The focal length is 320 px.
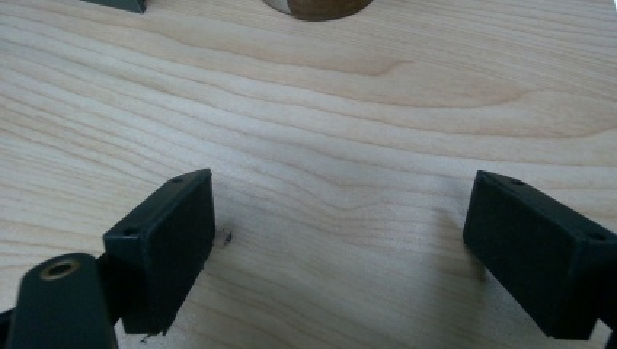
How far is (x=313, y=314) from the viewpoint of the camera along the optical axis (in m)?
0.090

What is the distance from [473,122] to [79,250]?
0.145 meters

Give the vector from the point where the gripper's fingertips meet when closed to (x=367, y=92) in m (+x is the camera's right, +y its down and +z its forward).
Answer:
(0.015, -0.040, 0.017)

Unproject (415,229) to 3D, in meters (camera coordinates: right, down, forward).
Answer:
(0.035, 0.018, 0.102)

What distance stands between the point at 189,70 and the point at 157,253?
0.098 m

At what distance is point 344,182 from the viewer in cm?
11.0

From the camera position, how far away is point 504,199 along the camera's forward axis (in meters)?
0.074

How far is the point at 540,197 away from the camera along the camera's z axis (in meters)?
0.072

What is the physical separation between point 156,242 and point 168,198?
12 millimetres

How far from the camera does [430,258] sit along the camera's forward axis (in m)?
0.097

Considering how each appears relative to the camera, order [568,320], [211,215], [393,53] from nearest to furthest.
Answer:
[568,320] < [211,215] < [393,53]

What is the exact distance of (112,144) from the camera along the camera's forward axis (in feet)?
0.389

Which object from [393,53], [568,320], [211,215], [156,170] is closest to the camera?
[568,320]

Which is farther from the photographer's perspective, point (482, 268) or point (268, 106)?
point (268, 106)

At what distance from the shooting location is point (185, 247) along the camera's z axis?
2.88 inches

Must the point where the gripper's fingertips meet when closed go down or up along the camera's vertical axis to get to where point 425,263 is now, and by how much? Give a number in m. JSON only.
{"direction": "down", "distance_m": 0.021}

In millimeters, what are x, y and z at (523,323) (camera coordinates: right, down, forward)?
(61, 42, 88)

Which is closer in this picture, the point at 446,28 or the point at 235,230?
the point at 235,230

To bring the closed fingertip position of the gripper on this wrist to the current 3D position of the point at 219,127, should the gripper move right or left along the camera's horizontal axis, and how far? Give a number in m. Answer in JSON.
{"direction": "left", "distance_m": 0.043}

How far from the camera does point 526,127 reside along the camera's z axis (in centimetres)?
12.0

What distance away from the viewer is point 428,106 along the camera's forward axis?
4.93 inches

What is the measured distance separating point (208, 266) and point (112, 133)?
0.068 metres

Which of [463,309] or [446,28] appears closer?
[463,309]

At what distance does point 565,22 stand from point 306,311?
0.174 meters

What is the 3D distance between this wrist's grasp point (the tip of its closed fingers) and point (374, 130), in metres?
0.030

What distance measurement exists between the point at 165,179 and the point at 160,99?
38 mm

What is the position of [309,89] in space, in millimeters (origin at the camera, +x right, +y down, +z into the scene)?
(0, -35, 130)
